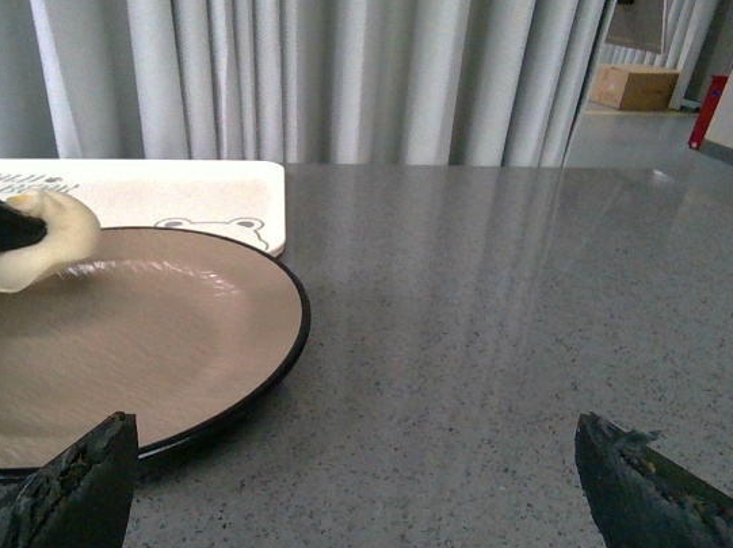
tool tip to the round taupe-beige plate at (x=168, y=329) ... 9.8 inches.
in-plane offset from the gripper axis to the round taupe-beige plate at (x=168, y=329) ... 3.5 inches left, then 4.2 inches down.
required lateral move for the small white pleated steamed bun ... Left.
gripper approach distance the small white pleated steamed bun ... 8.5 inches.
